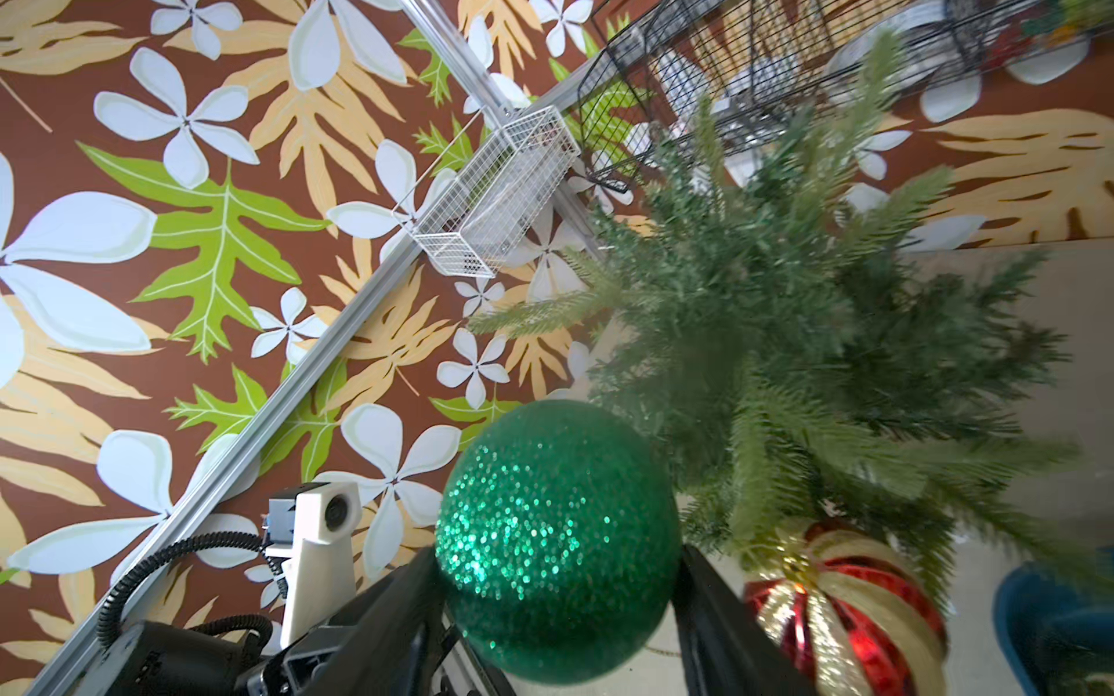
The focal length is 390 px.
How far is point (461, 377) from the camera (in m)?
0.73
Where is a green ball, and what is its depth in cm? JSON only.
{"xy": [559, 530], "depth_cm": 8.0}
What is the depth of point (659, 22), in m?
0.44
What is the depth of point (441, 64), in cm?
66.8
